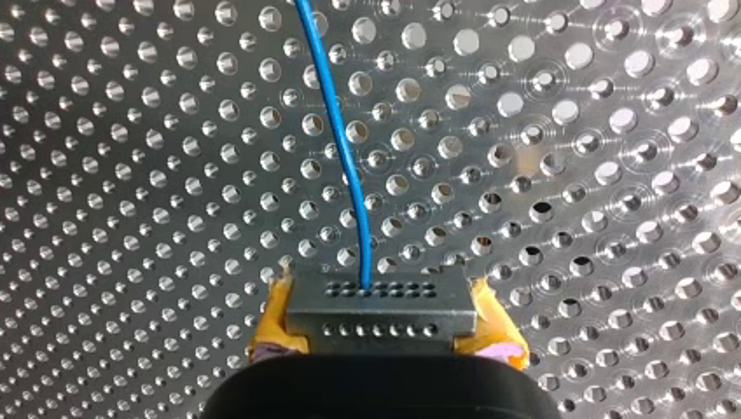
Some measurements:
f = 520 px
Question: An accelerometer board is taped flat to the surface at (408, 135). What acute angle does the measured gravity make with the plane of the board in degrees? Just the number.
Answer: 90

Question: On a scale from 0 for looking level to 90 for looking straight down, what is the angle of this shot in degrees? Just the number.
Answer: 63

